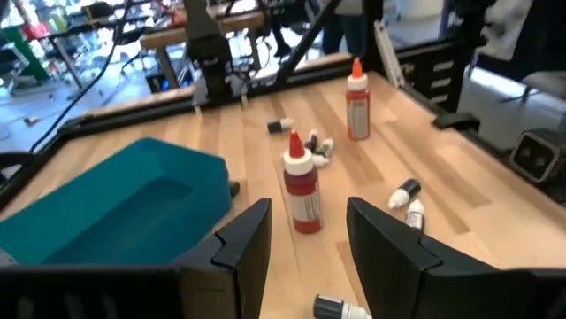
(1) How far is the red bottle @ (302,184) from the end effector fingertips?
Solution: 6.5 inches.
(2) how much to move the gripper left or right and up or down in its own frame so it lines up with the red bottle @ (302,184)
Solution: 0.2 inches to the right, then 2.3 inches down.
